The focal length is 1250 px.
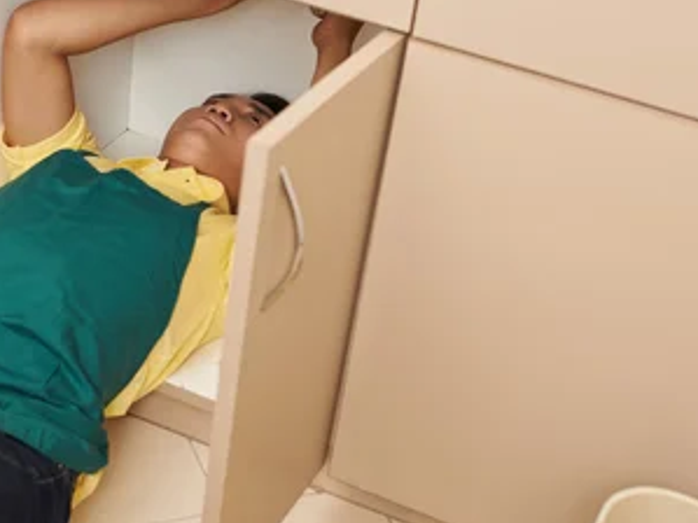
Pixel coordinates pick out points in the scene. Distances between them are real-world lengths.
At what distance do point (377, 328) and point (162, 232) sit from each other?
10.9 inches

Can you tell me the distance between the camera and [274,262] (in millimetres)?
1081

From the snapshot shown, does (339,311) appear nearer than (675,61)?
No

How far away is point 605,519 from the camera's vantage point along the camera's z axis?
1323 mm

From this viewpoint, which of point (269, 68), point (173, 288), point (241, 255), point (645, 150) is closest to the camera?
point (241, 255)

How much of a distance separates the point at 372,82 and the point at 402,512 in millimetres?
671

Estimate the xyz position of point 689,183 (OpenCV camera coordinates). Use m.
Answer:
(0.33, -0.08, 1.21)

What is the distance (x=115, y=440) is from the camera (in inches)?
66.1

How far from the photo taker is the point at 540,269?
1321 millimetres

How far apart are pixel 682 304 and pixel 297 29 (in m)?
0.86

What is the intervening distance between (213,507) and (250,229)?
0.32m

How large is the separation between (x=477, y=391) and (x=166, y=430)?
496 mm

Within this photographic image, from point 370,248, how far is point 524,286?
172mm

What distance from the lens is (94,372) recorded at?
52.3 inches

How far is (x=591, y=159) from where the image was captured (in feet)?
4.07

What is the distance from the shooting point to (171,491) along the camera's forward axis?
162 centimetres

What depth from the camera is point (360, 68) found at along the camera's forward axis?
45.4 inches

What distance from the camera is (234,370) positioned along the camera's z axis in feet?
3.57

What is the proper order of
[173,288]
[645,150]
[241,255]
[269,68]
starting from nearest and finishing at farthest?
[241,255] < [645,150] < [173,288] < [269,68]

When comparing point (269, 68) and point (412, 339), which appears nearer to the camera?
point (412, 339)

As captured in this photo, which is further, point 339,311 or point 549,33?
point 339,311

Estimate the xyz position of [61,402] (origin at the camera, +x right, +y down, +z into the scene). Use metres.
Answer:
(-0.30, 0.15, 1.29)

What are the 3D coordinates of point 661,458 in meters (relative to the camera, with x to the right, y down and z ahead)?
(0.34, 0.22, 1.39)
